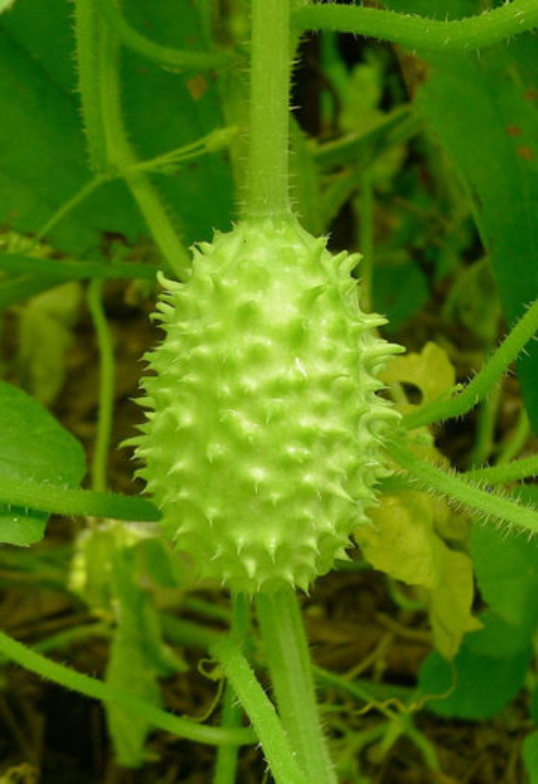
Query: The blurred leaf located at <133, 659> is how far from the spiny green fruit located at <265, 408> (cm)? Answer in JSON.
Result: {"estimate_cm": 9.5}
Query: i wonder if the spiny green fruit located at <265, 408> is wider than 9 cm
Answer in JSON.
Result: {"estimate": false}
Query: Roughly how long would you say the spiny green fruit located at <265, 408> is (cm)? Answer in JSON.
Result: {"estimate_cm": 5.2}
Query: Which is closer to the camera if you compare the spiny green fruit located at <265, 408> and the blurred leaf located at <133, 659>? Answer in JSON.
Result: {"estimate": "spiny green fruit"}
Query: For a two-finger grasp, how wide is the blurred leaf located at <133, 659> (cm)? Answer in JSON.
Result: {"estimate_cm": 1.3}
